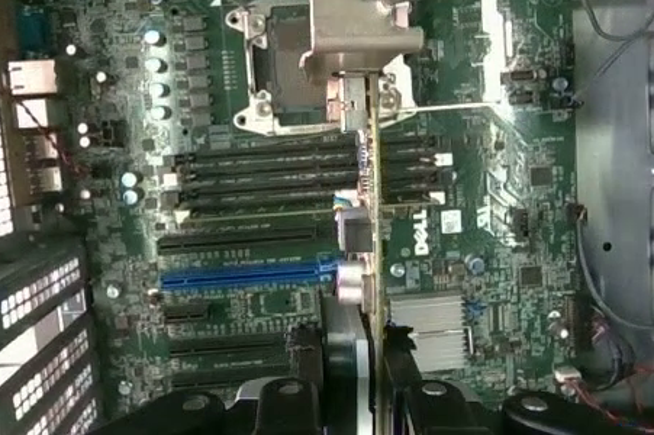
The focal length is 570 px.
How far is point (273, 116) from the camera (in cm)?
31.8
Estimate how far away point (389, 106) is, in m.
0.32
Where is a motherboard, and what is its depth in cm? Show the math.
Position in the image: (209, 174)
Endpoints: (35, 163), (573, 143)
Size in pixels = sqrt((573 - 35)^2 + (163 - 143)^2) = 538 px
True size: about 30.0 cm
Distance from the camera = focal length * true size / size in pixels = 570 * 30.0 / 538 = 31.8 cm
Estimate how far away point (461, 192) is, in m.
0.33
